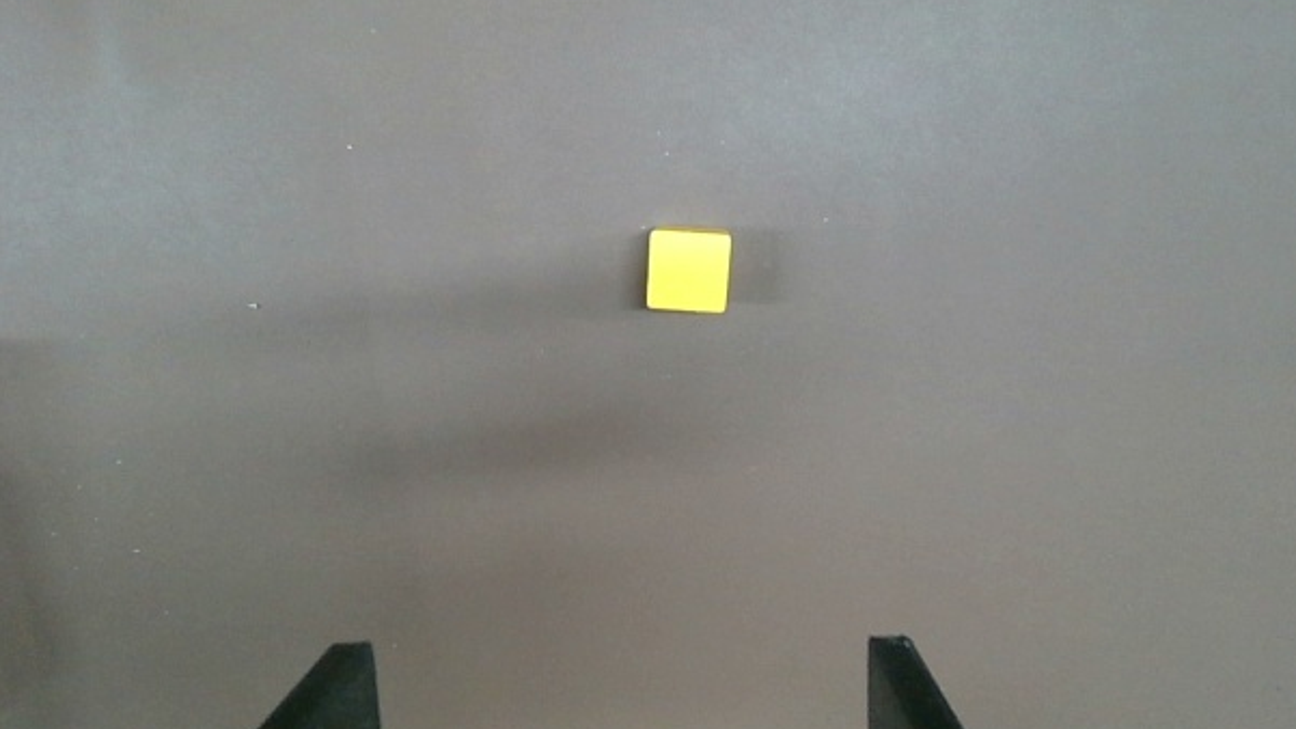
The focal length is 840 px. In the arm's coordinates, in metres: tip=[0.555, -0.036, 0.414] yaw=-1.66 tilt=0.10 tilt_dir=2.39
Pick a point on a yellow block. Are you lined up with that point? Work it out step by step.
Yellow block: pixel (688, 259)
Spot straight below the gripper: (694, 316)
Gap right in the picture ≈ -0.001 m
Gap up in the picture ≈ 0.043 m
Picture right, in the arm's axes = (cos(yaw), sin(yaw)) = (cos(-1.66), sin(-1.66)) = (-0.089, -0.996)
Picture up, in the arm's axes = (-sin(yaw), cos(yaw)) = (0.996, -0.089)
Move = gap right * picture right + gap up * picture up = -0.001 * (-0.089, -0.996) + 0.043 * (0.996, -0.089) = (0.043, -0.003) m
New position = tip + move = (0.555, -0.036) + (0.043, -0.003) = (0.598, -0.039) m
Distance to move = sqrt(0.043^2 + (-0.003)^2) = 0.043 m
Lined up (within 0.02 m)? 0.043 >= 0.02, so no
